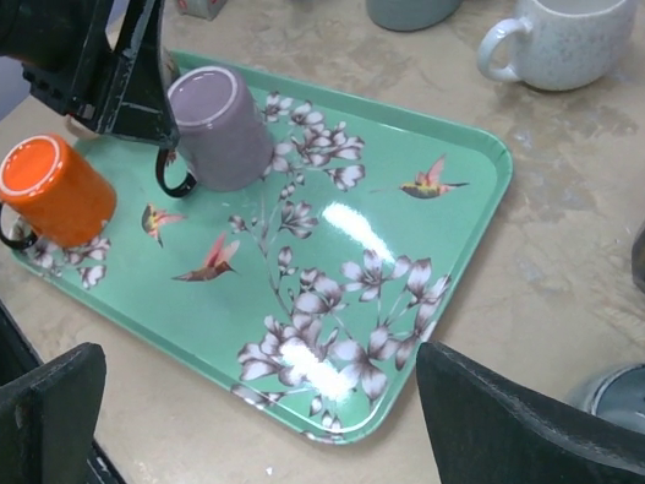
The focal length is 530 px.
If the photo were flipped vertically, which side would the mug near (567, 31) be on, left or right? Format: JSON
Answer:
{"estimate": "right"}
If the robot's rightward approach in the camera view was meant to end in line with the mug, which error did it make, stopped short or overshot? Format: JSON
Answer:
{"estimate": "stopped short"}
